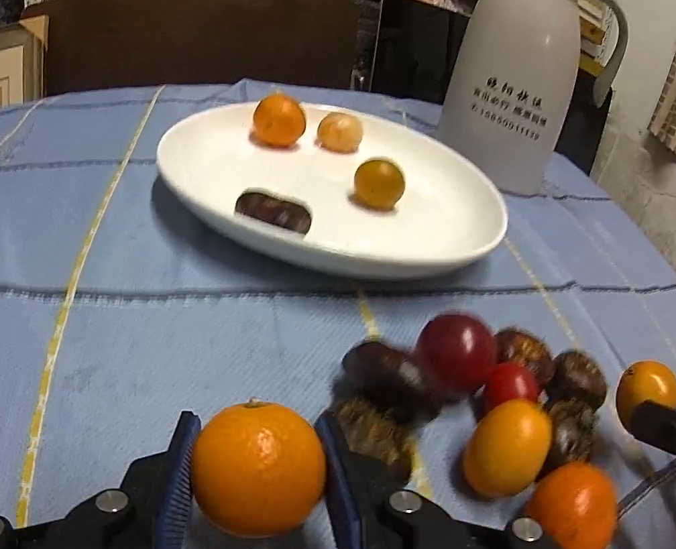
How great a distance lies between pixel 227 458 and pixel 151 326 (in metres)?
0.12

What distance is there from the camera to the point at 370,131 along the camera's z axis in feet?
1.28

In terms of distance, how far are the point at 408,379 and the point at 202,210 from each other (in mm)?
134

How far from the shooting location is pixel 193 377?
0.17m

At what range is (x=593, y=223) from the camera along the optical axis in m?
0.43

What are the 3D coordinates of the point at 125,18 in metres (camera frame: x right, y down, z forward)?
(-0.488, -0.676, 0.799)

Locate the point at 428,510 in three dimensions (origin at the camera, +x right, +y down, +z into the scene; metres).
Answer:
(0.021, 0.047, 0.073)

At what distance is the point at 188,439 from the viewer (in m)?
0.10

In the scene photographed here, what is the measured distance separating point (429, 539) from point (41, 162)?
0.39 metres

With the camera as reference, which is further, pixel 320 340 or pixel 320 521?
pixel 320 340

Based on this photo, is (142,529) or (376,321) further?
(376,321)

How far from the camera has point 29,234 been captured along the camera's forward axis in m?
0.21

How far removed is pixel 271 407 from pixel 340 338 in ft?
0.34

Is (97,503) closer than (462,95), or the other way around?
(97,503)

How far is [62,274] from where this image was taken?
0.629ft

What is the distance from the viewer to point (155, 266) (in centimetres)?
21.3

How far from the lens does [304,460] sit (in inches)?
3.66

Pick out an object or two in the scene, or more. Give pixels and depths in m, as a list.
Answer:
- chestnut (273, 212): 0.218 m
- pale round fruit (339, 131): 0.360 m
- yellowish fruit (379, 184): 0.285 m
- tall white jug (518, 63): 0.348 m
- white oval plate (451, 230): 0.301 m
